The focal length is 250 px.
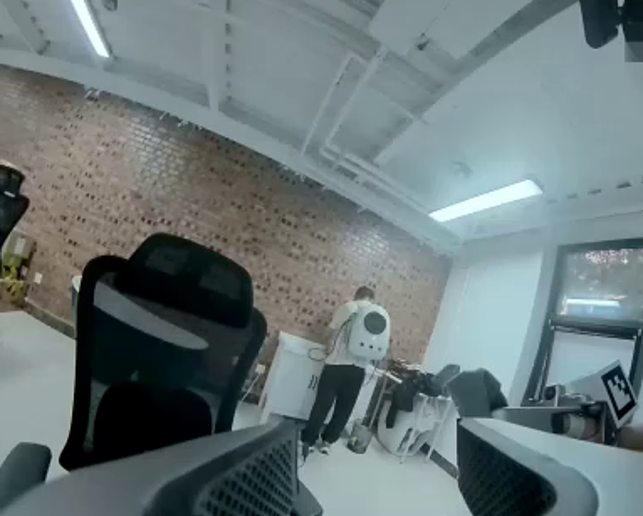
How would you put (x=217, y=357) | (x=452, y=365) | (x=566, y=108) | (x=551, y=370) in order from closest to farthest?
(x=217, y=357)
(x=566, y=108)
(x=551, y=370)
(x=452, y=365)

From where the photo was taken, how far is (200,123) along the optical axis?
2694 mm

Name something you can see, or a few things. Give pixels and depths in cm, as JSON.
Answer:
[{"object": "chair", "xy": [158, 357], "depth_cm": 60.6}]

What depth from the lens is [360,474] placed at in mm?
1596

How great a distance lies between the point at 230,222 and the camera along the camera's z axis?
105.09 inches

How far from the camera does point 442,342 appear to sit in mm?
2804

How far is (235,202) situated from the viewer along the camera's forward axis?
2710 mm

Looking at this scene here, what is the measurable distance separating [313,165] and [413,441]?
319.9cm

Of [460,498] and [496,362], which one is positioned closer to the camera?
[460,498]

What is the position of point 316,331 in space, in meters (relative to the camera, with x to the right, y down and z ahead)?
(-0.072, 0.805, 2.730)

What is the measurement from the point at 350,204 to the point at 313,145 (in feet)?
2.60

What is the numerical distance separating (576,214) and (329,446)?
10.586ft

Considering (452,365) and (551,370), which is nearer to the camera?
(551,370)

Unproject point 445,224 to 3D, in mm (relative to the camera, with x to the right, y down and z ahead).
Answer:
(1523, -462, 2932)

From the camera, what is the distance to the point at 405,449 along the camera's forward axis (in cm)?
200.8

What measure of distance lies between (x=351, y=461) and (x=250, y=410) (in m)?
1.18

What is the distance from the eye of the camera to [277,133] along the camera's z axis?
9.492 ft

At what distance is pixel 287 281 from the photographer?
8.967ft
